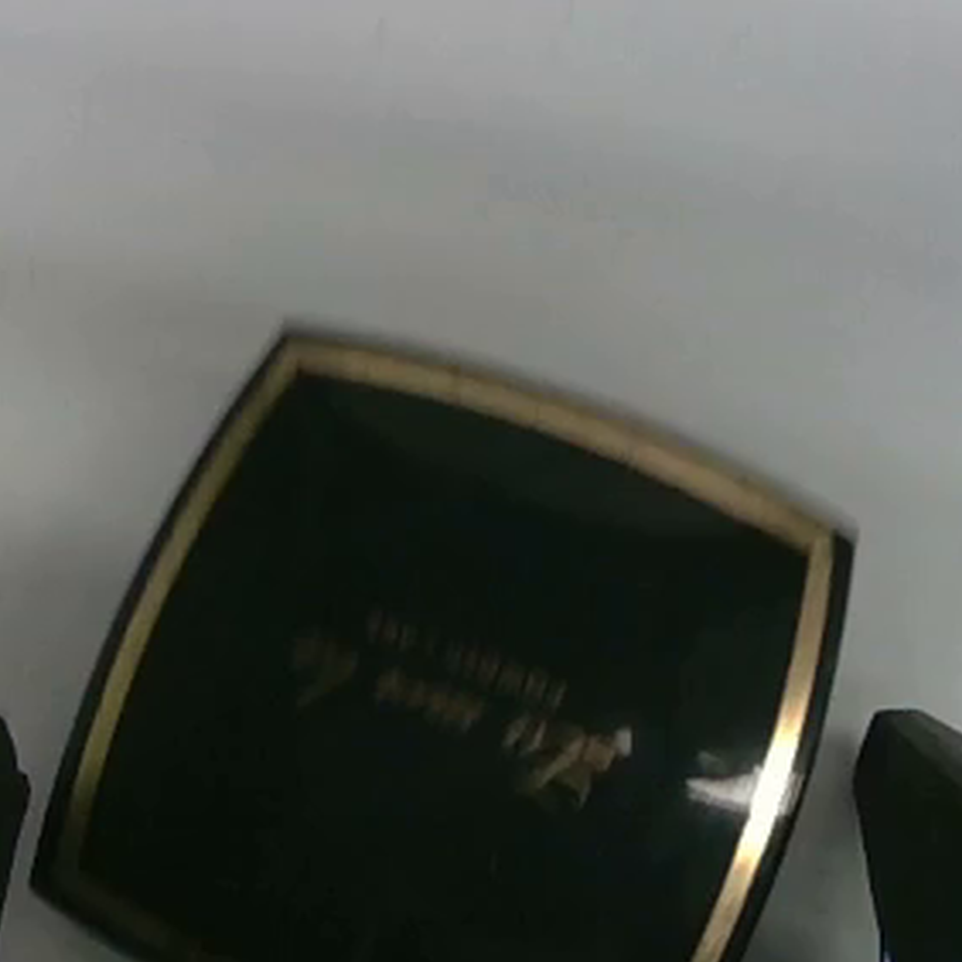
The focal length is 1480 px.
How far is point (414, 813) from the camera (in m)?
0.14
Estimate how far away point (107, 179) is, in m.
0.17
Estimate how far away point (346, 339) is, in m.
0.17
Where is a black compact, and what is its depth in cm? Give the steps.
Location: (455, 728)
Endpoints: (128, 598), (783, 852)
Size in the image = sqrt((783 - 128)^2 + (852 - 598)^2) = 703 px
True size: about 6.6 cm
Distance from the camera = focal length * true size / size in the image = 1480 * 6.6 / 703 = 13.9 cm
